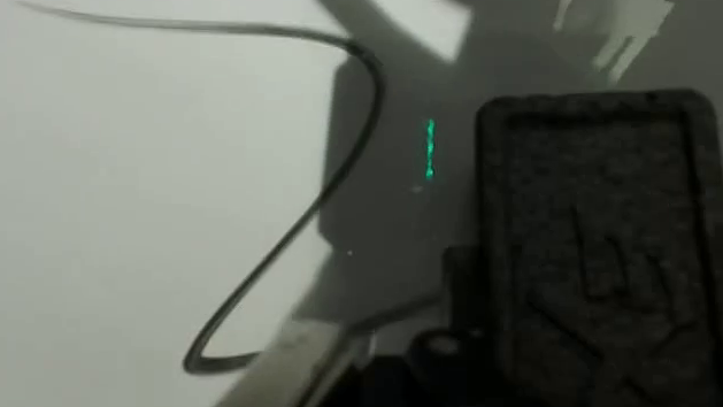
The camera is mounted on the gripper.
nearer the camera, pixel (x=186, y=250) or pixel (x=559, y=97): pixel (x=559, y=97)
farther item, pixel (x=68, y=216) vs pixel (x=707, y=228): pixel (x=68, y=216)
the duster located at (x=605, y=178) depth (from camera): 16 cm
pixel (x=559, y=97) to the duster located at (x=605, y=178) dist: 2 cm
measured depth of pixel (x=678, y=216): 16 cm
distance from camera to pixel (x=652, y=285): 15 cm
